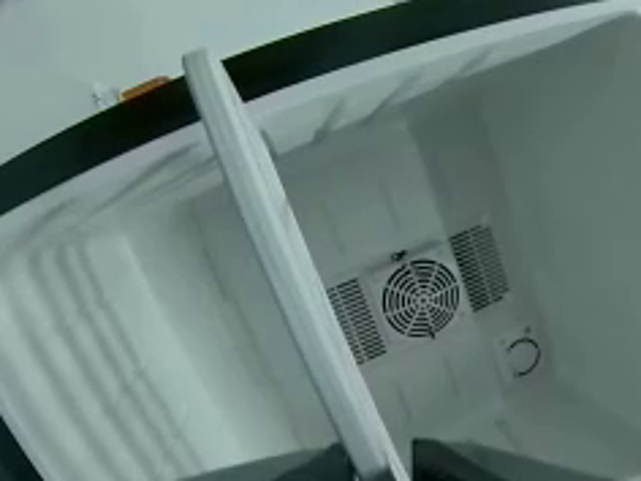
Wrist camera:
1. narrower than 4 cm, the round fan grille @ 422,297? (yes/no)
No.
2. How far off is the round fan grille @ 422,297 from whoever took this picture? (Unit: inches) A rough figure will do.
17
